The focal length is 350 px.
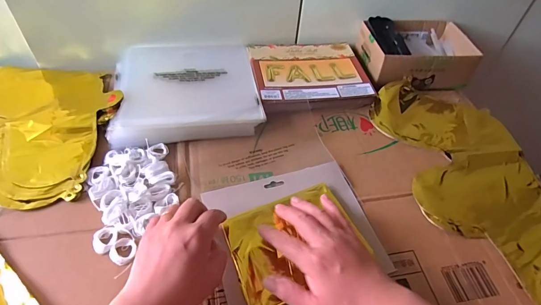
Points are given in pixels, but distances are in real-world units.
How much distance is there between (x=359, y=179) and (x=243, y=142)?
0.575ft

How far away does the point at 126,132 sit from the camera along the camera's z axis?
1.577 feet

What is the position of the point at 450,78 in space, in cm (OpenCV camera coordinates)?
(32.7, -13.5, 62.7)

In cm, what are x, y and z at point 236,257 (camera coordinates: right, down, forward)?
(-3.8, 11.6, 38.4)

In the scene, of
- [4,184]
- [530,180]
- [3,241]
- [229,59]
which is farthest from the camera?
[229,59]

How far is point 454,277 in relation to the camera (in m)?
0.40

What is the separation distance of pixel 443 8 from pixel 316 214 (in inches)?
24.85

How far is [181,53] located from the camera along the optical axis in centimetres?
63.2

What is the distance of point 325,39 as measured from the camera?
0.73m

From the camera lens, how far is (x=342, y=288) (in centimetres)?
32.2

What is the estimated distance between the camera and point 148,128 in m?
0.49

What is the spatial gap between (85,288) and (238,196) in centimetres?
19.4

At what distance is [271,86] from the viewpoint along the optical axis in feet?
1.86

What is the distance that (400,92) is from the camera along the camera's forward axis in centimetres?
60.3

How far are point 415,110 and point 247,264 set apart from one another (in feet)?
1.32

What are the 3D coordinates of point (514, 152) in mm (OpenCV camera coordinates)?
(373, 0, 528)

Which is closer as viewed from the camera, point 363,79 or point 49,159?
point 49,159

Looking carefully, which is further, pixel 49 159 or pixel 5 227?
pixel 49 159

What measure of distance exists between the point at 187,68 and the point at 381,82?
33.9 cm

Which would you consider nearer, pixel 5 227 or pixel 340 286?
pixel 340 286

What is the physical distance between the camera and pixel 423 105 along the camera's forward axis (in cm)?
60.9

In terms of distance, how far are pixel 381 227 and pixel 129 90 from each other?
423 millimetres

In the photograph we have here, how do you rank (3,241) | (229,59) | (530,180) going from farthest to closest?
(229,59) → (530,180) → (3,241)
